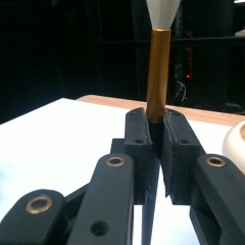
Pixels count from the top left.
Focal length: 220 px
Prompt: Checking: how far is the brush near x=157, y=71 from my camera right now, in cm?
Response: 9 cm

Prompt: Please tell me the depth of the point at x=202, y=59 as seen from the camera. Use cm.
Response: 179 cm

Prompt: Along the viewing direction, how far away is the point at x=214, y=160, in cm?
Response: 7 cm

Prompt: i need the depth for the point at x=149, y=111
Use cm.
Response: 10 cm

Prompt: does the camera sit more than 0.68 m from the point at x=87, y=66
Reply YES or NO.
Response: YES

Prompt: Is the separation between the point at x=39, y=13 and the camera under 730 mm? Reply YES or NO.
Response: NO

